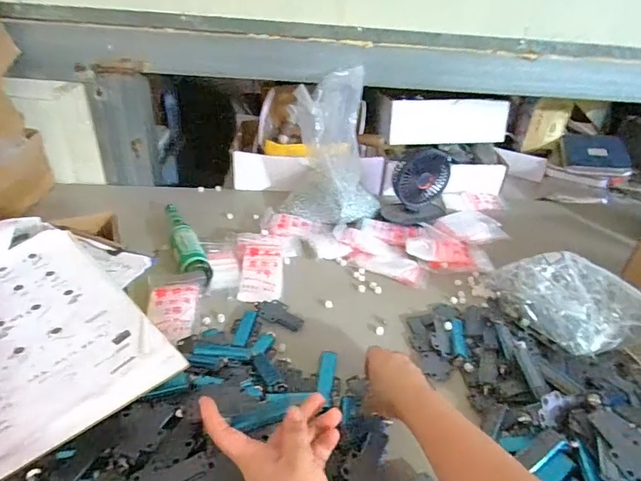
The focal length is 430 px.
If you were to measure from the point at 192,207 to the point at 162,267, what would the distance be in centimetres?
20.0

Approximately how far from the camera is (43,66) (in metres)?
0.850

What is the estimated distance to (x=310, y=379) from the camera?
0.580 m

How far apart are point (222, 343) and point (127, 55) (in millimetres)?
607

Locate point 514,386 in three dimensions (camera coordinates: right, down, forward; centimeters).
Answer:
(25.1, 18.9, 56.2)

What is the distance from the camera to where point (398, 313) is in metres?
0.697

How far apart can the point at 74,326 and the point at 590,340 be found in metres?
0.676

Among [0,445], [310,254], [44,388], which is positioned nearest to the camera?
[0,445]

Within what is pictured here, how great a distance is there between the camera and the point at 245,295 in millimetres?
706

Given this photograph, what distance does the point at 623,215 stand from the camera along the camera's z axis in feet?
3.025

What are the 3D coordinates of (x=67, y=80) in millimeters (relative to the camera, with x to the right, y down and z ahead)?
(-508, -321, 873)

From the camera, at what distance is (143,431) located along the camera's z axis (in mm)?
443

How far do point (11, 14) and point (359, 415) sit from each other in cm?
90.5

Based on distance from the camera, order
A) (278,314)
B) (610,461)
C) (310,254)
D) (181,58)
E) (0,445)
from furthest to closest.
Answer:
(181,58), (310,254), (278,314), (610,461), (0,445)

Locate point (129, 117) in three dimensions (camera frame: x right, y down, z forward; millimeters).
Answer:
(-398, -256, 906)

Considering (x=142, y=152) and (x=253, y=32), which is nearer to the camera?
(x=253, y=32)

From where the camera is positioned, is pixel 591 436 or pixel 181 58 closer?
pixel 591 436

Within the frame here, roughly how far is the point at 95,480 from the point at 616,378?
0.641 m

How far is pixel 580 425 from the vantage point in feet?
1.630

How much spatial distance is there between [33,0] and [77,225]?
0.447 meters

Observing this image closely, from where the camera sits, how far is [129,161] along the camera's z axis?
944 mm

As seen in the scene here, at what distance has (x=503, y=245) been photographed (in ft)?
3.852
